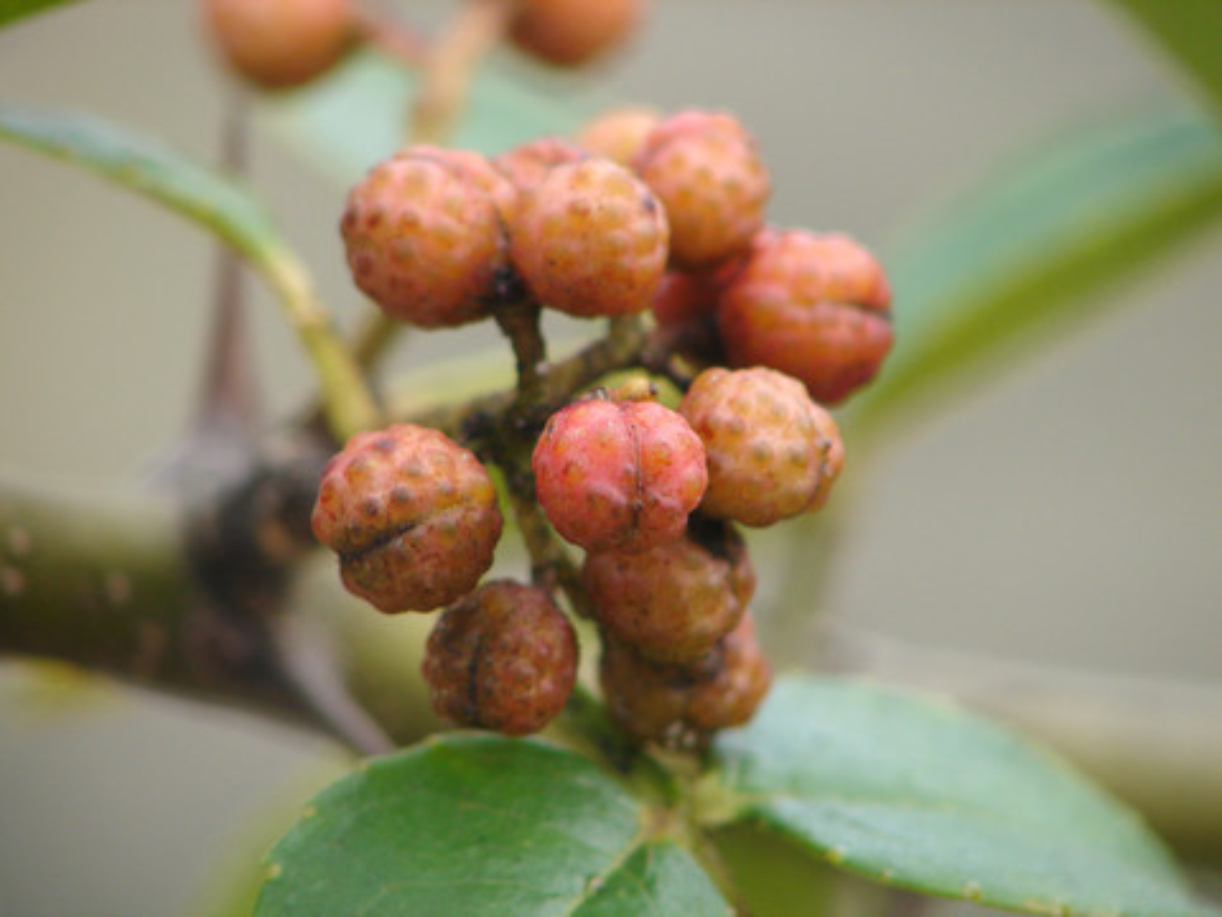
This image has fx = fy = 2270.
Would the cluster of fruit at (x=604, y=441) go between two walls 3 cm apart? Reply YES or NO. YES
